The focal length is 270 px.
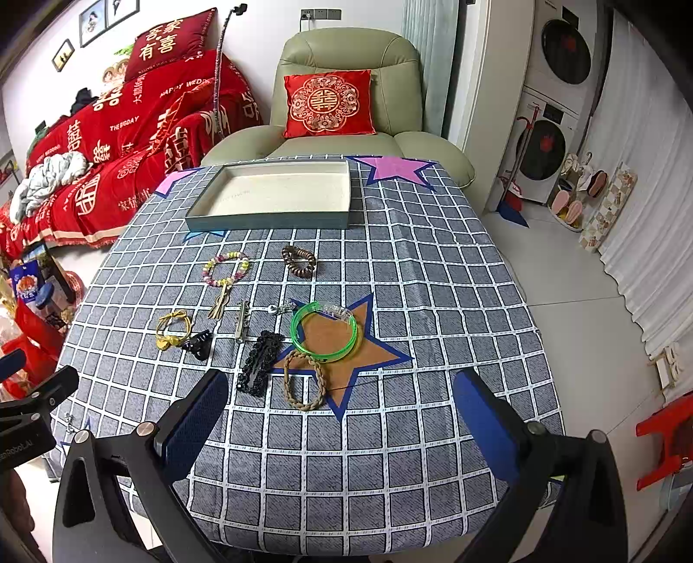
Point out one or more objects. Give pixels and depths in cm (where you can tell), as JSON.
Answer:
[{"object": "silver barrette", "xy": [241, 323], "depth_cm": 30.7}, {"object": "brown coil hair tie", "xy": [299, 260]}, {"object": "pastel bead bracelet", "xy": [226, 269]}, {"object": "empty shallow tray", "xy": [269, 219], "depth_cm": 40.6}, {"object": "green bangle", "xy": [325, 334]}, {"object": "yellow cord bracelet", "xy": [173, 329]}]

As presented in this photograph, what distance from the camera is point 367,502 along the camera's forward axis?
0.19 metres

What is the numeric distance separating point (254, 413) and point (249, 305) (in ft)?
0.46

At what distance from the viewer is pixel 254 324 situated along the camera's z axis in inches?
12.31

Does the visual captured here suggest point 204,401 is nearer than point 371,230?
Yes

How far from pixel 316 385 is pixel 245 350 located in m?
0.09

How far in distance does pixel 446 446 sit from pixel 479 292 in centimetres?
22.5

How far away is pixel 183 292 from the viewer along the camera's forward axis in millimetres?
340

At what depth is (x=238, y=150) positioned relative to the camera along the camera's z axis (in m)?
0.82

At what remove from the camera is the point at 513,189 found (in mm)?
1304

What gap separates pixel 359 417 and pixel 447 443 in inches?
3.86

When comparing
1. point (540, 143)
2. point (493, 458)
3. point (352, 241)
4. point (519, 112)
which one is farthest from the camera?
point (540, 143)

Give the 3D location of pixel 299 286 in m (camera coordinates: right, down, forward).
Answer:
(-0.054, -0.012, 0.350)

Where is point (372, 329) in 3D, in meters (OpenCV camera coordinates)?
(0.039, 0.040, 0.312)

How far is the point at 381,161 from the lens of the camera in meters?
0.60

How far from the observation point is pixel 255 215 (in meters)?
0.40

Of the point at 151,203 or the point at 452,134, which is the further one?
the point at 452,134

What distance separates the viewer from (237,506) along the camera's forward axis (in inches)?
7.23
